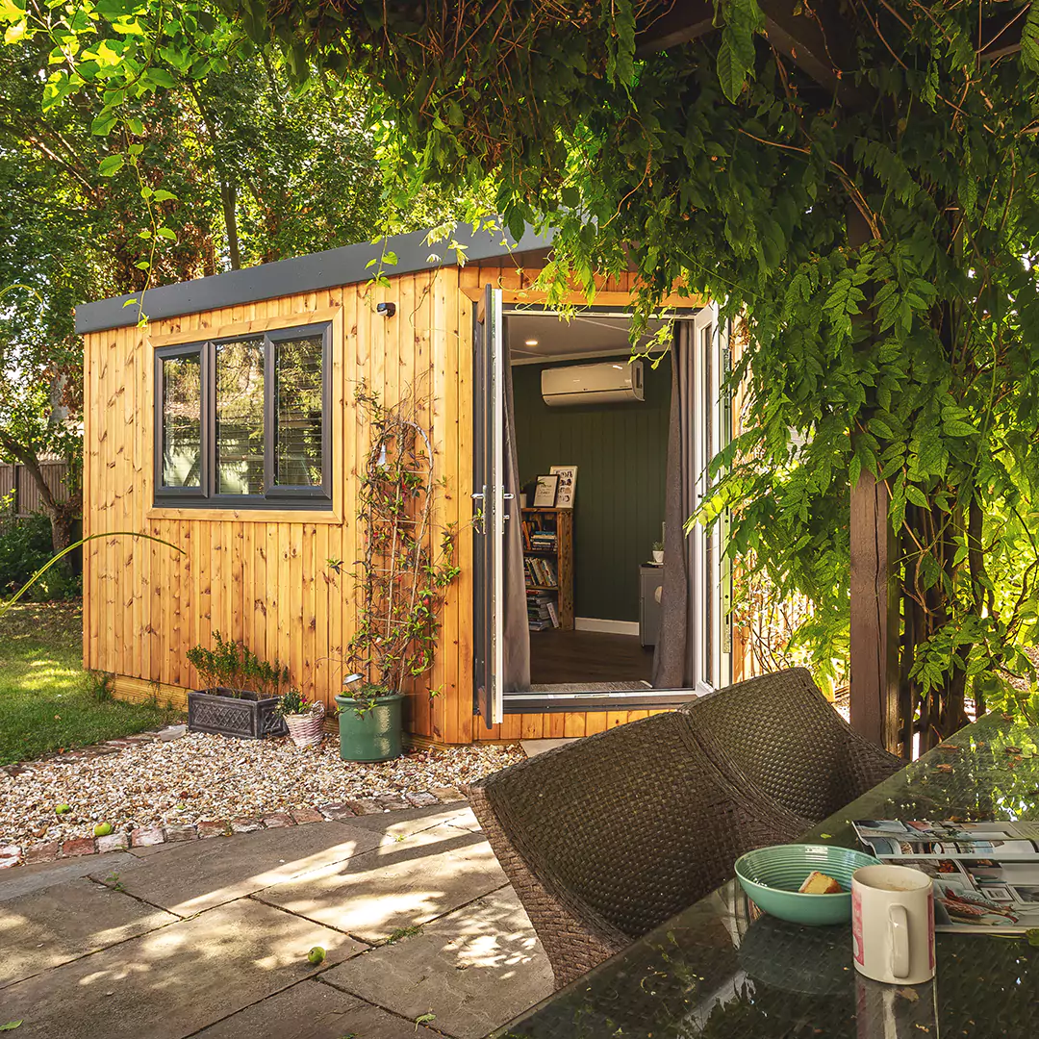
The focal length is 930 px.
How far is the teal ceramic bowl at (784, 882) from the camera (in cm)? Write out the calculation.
Edge pixels: (742, 855), (875, 864)
Physical size ≈ 17.4 cm
Size in pixels = √((875 - 742)² + (864 - 855)²) = 133 px
Depth = focal length · physical size / size in pixels = 930 · 17.4 / 133 = 121.7 cm
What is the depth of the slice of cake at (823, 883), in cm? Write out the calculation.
Edge pixels: (799, 888), (843, 890)
Physical size ≈ 5.4 cm
Size in pixels = √((843 - 799)² + (890 - 888)²) = 44 px
Depth = focal length · physical size / size in pixels = 930 · 5.4 / 44 = 114.1 cm
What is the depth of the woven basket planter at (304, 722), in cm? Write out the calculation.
Edge pixels: (285, 721), (324, 707)
Physical size ≈ 22.6 cm
Size in pixels = √((324 - 285)² + (721 - 707)²) = 41 px
Depth = focal length · physical size / size in pixels = 930 · 22.6 / 41 = 512.6 cm
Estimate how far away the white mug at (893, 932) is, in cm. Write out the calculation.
Edge pixels: (893, 864), (893, 984)
Physical size ≈ 12.2 cm
Size in pixels = 984 - 864 = 120 px
Depth = focal length · physical size / size in pixels = 930 · 12.2 / 120 = 94.5 cm
